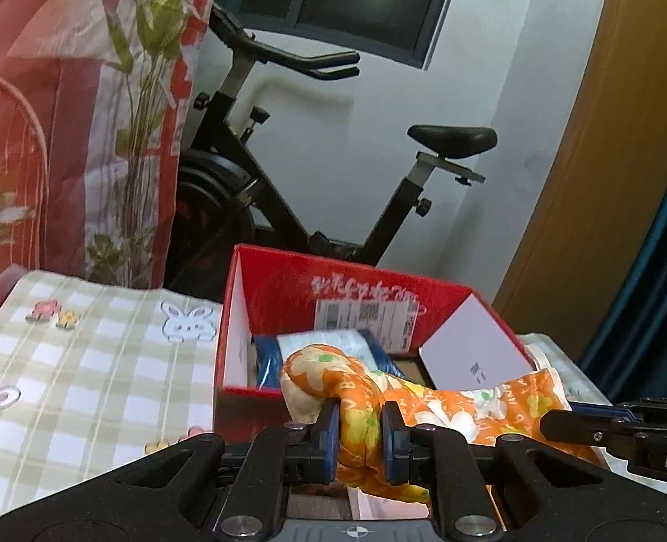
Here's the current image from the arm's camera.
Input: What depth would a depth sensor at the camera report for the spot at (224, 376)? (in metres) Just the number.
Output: 0.248
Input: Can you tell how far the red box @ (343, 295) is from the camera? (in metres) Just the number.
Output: 0.476
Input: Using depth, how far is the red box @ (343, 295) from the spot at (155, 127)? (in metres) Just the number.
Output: 0.634
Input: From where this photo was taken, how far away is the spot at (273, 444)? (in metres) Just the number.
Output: 0.089
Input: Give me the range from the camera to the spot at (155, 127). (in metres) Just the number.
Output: 0.793
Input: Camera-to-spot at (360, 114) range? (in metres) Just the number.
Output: 1.295
